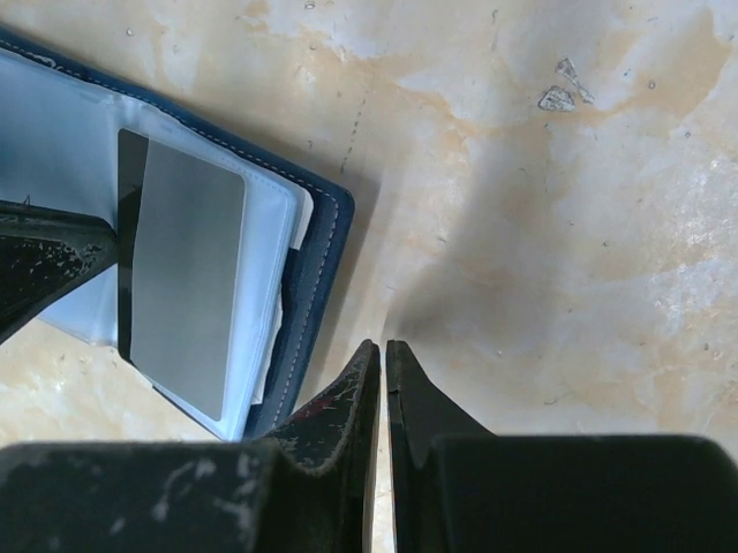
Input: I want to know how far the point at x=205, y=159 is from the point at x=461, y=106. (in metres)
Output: about 0.073 metres
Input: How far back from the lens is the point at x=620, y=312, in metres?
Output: about 0.127 metres
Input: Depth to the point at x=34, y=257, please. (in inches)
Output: about 6.2 inches
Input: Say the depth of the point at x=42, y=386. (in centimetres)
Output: about 24.1 centimetres
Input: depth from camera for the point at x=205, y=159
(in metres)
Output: about 0.144 metres
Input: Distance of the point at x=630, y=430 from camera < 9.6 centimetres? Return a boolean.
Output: false
